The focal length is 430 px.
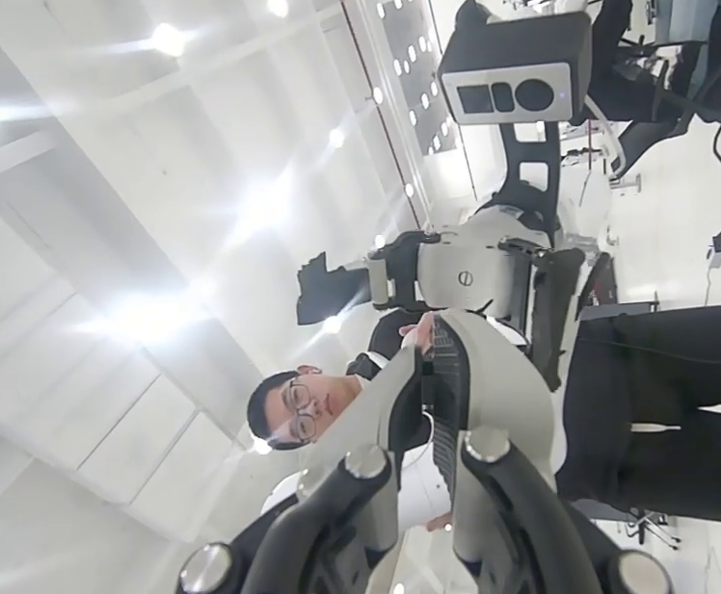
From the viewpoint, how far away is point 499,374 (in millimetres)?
95

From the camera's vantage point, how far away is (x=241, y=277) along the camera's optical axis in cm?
428.0

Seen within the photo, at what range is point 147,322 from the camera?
3.738 meters

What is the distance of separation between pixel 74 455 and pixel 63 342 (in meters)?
0.732

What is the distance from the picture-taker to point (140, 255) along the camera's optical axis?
374.3cm

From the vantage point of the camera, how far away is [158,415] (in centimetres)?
334.2

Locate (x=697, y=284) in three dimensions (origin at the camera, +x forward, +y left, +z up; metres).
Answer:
(2.852, -2.504, 0.096)

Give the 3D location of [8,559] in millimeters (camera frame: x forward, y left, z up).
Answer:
(2878, 2153, -1661)

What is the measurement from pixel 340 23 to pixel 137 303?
13.871 feet

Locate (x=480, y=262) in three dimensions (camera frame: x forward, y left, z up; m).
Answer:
(0.221, -0.064, 0.017)

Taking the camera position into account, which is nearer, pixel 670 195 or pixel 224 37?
pixel 670 195

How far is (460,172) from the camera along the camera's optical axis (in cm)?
671.1

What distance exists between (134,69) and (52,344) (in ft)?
7.432

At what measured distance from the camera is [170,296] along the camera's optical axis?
3.870m

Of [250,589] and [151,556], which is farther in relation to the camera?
[151,556]

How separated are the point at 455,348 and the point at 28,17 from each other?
14.089 feet

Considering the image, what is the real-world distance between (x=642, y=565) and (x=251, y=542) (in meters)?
0.068

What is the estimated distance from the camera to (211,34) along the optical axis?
434.0cm

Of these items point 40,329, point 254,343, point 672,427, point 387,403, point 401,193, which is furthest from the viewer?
point 401,193

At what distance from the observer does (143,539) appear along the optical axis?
136.20 inches

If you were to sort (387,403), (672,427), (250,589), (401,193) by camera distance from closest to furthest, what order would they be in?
(250,589)
(387,403)
(672,427)
(401,193)

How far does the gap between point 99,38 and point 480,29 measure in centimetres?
434.8
